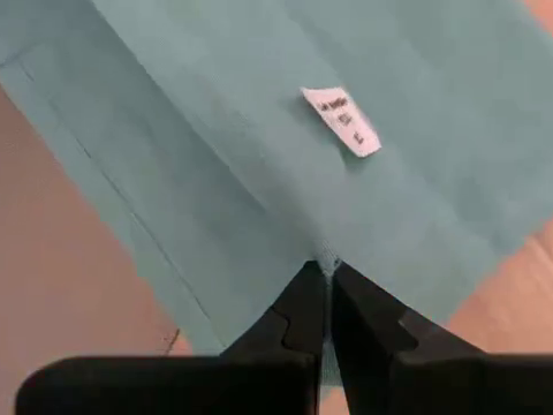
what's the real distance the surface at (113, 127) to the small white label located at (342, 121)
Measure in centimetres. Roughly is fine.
Estimated: 11 centimeters.
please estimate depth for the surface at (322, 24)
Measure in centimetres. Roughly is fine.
Maybe 19 centimeters.
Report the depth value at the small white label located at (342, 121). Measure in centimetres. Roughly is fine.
18 centimeters from the camera.
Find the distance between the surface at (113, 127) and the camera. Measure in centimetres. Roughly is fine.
Looks like 18 centimeters.
